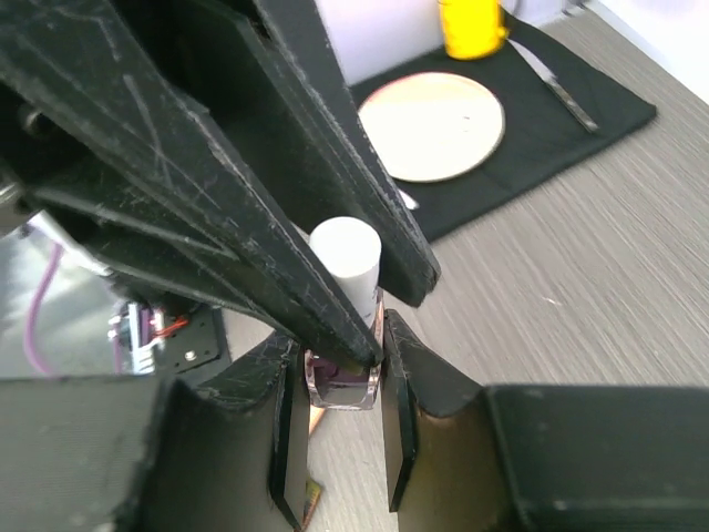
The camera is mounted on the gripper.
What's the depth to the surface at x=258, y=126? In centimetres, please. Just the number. 9.4
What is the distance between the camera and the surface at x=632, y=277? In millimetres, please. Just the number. 482
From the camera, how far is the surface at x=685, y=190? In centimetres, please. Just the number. 51.9
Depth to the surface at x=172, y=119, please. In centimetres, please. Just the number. 6.8
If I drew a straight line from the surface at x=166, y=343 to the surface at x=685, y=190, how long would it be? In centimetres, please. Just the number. 66.8
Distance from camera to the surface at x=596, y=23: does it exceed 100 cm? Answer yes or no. no
